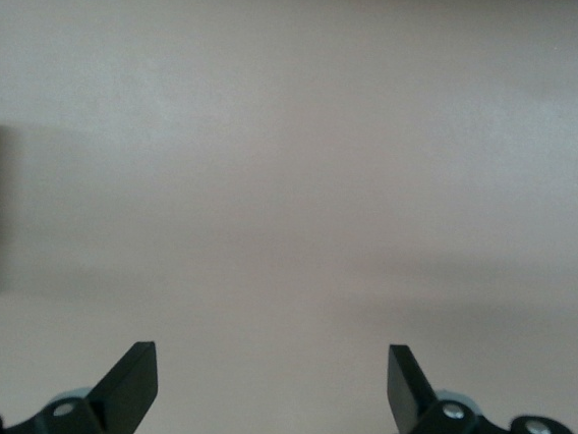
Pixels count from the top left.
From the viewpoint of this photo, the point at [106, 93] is 21.9 in away.
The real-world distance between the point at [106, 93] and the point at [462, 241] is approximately 21.6 in.
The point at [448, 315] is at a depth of 22.6 in.
